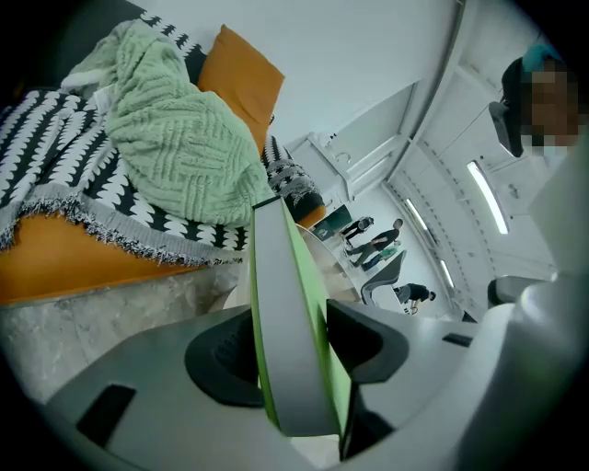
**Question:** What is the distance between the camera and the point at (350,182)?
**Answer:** Close to 1014 millimeters.

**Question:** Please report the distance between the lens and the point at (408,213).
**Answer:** About 4325 millimeters from the camera.

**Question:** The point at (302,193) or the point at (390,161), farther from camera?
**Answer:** The point at (390,161), by depth.

